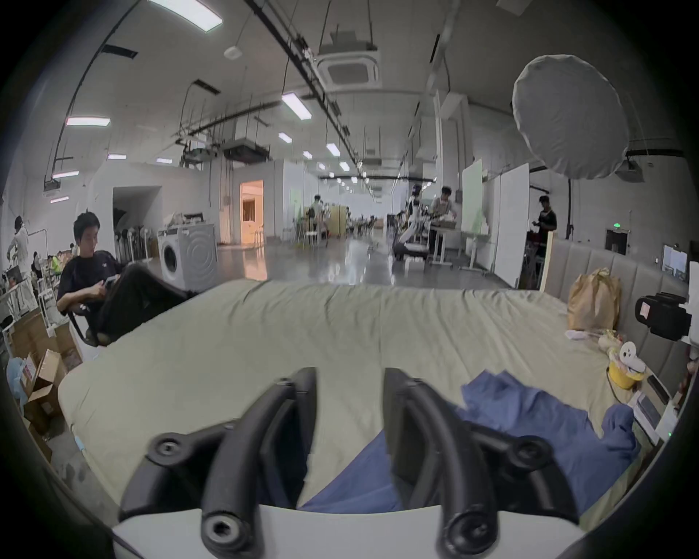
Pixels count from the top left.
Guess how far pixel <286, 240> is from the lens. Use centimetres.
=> That's 667.5 centimetres.
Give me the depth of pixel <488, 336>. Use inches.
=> 22.4 inches or so.
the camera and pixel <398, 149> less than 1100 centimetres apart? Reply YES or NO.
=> YES
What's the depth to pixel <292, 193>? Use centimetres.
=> 661.8 centimetres from the camera.
